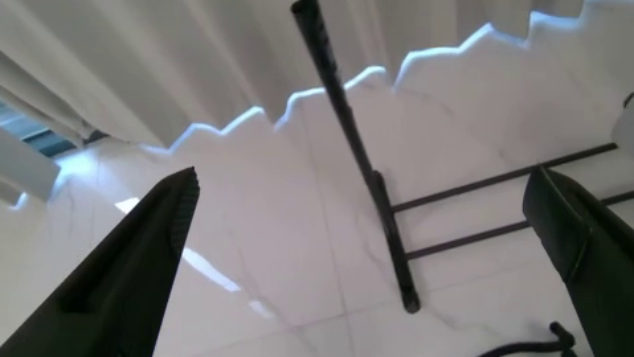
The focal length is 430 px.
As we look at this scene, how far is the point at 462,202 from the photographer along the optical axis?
113.2cm

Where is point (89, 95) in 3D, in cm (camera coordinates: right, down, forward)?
(-70.6, -25.6, 135.7)

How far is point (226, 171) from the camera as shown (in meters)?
1.415

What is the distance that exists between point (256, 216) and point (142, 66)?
1.825 ft

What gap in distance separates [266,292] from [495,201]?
2.141 feet

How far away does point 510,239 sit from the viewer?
1.051 meters

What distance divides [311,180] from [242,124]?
0.356 m

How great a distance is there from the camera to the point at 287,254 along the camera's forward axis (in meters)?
1.202

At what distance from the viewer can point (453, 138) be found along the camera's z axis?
1.249 meters

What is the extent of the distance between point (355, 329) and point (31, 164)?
128.2 centimetres

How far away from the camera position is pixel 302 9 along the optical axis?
0.519m

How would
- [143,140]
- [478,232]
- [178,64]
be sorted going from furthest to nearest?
[143,140] → [178,64] → [478,232]

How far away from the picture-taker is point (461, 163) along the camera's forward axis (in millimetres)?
1200

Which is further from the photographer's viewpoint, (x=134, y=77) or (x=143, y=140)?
(x=143, y=140)

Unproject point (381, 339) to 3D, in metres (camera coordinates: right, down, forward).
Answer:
(0.156, 0.386, 1.016)

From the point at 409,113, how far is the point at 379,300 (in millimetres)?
591

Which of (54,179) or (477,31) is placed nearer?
(477,31)

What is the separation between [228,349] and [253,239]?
30.8 centimetres

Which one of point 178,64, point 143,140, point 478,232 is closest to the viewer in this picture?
point 478,232

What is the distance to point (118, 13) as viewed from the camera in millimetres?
1139

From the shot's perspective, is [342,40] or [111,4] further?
[342,40]

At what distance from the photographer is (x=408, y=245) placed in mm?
1122

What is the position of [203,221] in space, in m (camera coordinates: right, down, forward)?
(-0.346, 0.132, 1.321)
